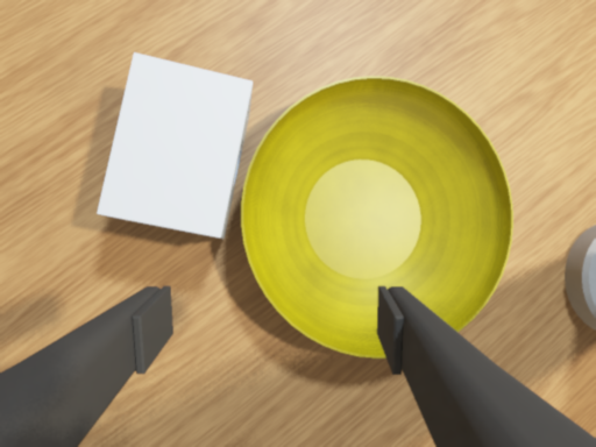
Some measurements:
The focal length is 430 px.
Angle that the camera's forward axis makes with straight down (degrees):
9
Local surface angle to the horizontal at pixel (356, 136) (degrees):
31
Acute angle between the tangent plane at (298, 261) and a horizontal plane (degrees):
31
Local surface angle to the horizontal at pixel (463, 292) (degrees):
50
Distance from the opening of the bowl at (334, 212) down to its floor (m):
0.041
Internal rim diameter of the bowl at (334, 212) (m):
0.173
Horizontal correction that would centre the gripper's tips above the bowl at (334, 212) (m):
0.088
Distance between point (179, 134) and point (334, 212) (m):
0.121
